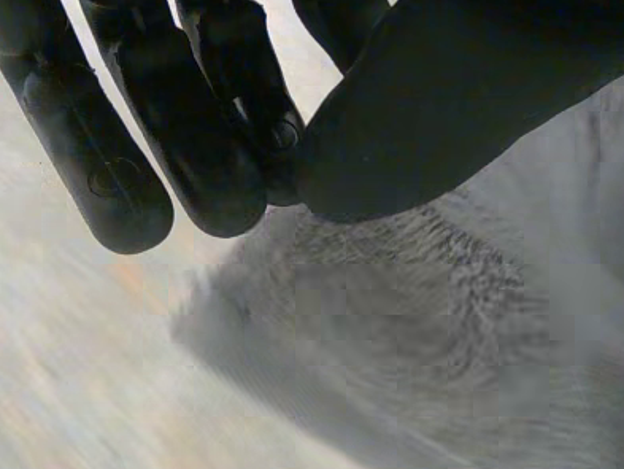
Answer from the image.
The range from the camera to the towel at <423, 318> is 0.526 meters.
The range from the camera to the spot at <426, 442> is 0.511 meters.
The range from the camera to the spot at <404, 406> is 0.517 meters.
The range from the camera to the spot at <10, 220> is 0.593 meters.
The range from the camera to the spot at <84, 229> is 0.582 meters.
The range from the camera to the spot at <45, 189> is 0.593 meters.
